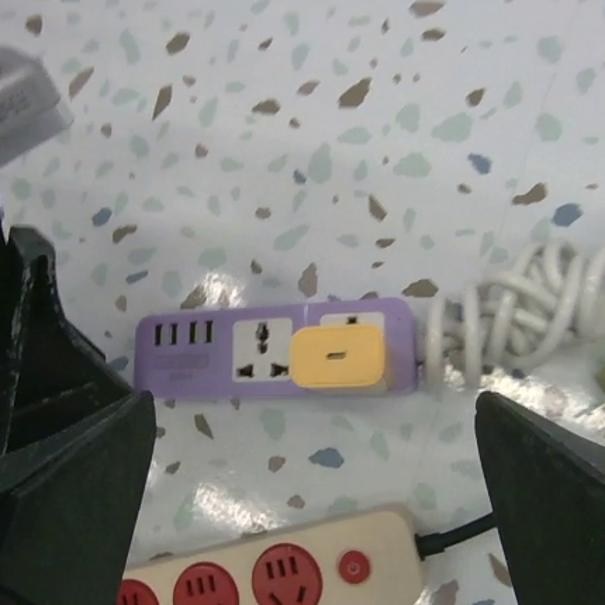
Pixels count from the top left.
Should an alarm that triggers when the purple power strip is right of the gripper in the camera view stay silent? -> yes
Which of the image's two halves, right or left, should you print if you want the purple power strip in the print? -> left
